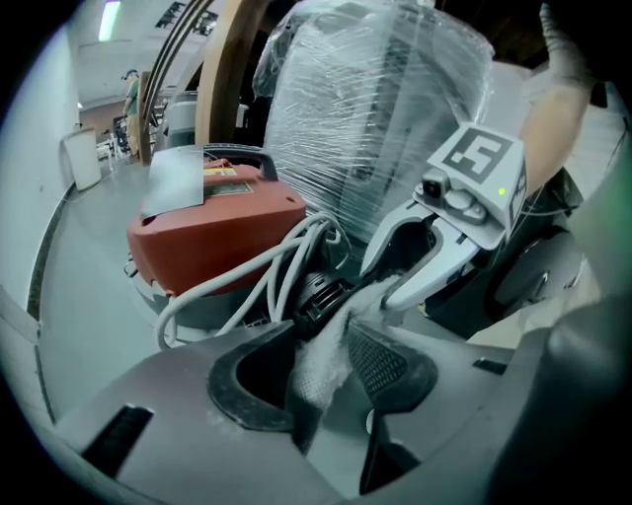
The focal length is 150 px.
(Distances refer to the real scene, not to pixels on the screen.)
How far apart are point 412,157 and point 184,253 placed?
45.2 cm

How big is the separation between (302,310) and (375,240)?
0.11m

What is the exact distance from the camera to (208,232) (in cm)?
8.5

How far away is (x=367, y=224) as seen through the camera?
433 mm

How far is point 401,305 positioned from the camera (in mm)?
115

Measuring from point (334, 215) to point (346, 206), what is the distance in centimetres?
4.7

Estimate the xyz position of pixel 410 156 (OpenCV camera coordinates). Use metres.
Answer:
(0.226, -0.234, 0.296)

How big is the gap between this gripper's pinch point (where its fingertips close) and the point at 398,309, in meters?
0.06

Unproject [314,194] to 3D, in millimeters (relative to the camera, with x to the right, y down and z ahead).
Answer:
(-12, -172, 437)

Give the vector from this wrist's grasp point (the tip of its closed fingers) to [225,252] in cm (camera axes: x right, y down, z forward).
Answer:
(-7.6, -5.2, -1.1)

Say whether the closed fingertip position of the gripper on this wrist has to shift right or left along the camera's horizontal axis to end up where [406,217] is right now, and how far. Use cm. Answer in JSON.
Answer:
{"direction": "right", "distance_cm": 8.5}

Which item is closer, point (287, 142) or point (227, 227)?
point (227, 227)

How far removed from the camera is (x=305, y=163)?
39.4cm

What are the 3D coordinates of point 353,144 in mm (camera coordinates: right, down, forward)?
(87, -270, 324)

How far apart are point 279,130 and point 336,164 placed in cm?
20.6

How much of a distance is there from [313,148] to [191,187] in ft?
1.22

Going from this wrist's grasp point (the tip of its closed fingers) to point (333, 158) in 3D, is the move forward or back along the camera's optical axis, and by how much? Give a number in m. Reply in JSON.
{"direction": "forward", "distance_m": 0.250}

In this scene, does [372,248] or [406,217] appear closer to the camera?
[406,217]

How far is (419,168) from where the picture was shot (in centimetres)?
30.3

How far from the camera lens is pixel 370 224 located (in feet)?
1.41

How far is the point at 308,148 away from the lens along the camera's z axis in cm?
36.8

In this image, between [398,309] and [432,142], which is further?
[432,142]

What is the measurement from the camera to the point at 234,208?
0.336ft

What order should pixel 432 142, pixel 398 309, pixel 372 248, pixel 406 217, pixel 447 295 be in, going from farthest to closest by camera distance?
1. pixel 447 295
2. pixel 432 142
3. pixel 372 248
4. pixel 406 217
5. pixel 398 309

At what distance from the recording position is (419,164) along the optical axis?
0.978 ft

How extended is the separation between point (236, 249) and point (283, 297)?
0.05 metres

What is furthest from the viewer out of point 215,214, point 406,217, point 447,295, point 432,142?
point 447,295
